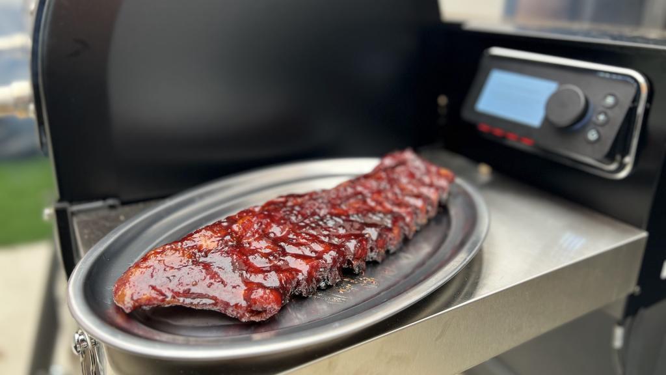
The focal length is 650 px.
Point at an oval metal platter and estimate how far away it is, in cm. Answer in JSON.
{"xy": [301, 312], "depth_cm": 57.6}
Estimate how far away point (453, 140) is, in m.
0.950
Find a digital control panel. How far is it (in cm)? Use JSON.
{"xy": [559, 109], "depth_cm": 74.1}
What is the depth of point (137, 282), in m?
0.545
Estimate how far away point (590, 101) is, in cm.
72.8
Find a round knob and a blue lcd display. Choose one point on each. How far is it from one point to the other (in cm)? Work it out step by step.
Round knob: pixel (566, 106), depth: about 73.5 cm
Blue lcd display: pixel (516, 97), depth: about 80.8 cm
Offset across the image: about 4.2 cm
Depth offset = 80.8 - 73.5 = 7.3 cm
Distance = sqrt(offset across the image^2 + depth offset^2) = sqrt(4.2^2 + 7.3^2) = 8.4 cm
